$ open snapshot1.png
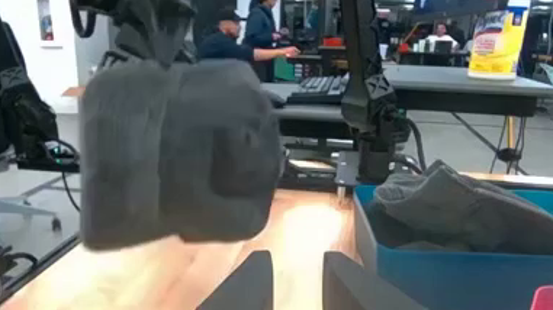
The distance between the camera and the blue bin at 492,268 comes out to 0.419 metres.
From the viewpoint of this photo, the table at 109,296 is 0.450 metres away.
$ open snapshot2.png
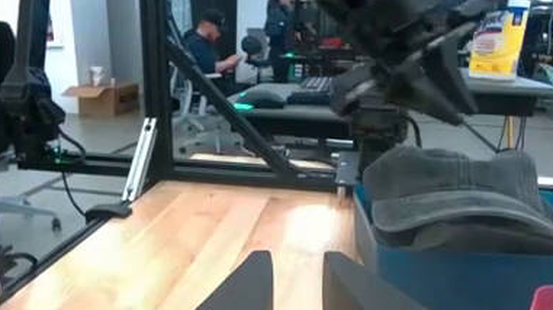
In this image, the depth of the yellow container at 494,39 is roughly 1.108 metres.
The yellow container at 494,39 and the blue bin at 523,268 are 0.825 metres apart.
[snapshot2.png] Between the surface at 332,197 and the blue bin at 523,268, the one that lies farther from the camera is the surface at 332,197.
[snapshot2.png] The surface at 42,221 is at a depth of 2.616 metres.
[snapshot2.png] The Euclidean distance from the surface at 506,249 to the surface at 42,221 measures 2.699 metres.
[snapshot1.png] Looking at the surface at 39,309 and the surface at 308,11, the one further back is the surface at 308,11.
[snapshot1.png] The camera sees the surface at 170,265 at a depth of 0.517 metres.
